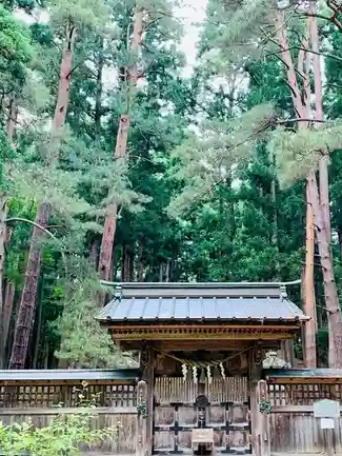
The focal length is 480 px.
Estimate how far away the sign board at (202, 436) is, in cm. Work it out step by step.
Endpoints: (191, 436), (213, 435)
Real size: about 32.7 cm
Apparent size = sqrt((213 - 191)^2 + (436 - 435)^2) = 22 px
Distance from the camera = focal length * real size / apparent size = 480 * 32.7 / 22 = 713.5 cm
